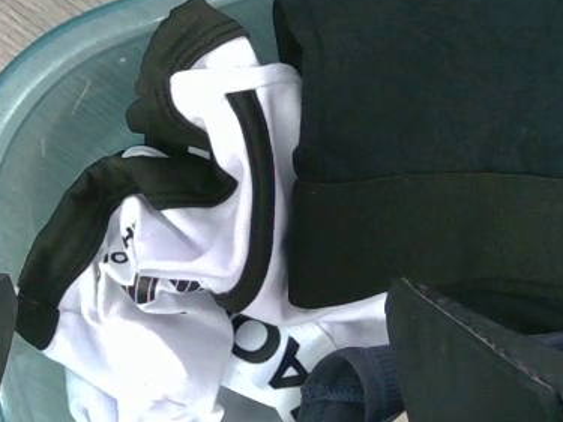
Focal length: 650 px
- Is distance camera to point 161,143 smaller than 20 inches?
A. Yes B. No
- A
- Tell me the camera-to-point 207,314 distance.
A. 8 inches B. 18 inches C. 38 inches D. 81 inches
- A
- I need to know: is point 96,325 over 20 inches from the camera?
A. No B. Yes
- A
